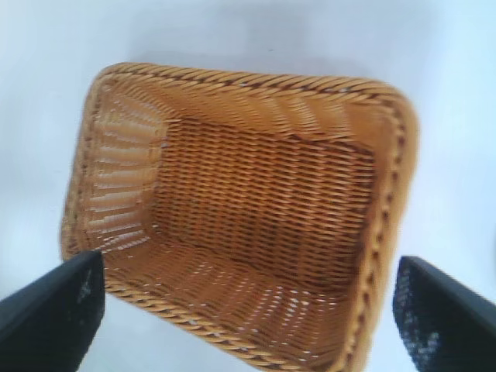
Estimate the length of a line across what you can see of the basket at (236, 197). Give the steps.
True span ≈ 18.5 cm
Edge pixels: (208, 341), (261, 74)
Apparent span = √((261 - 208)² + (341 - 74)²) = 272 px
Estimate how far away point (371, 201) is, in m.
0.30
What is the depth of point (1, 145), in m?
0.54
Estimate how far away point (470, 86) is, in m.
0.29
